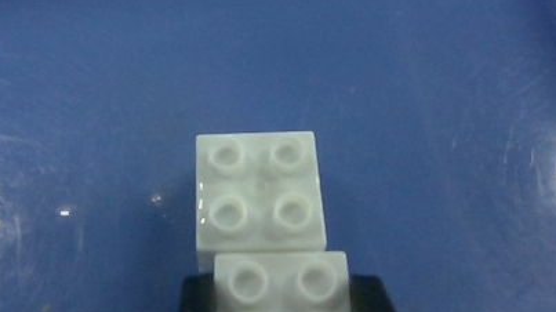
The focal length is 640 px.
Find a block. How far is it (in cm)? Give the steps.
Pixel: (257, 185)
Opposite edges: (196, 204), (318, 189)
Apparent size = √((318 − 196)² + (204 − 189)²) = 123 px
Actual size ≈ 3.1 cm
Distance = focal length × actual size / apparent size = 640 × 3.1 / 123 = 16.1 cm
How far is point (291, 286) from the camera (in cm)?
14.5
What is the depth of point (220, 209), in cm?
15.8
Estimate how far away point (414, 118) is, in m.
0.20
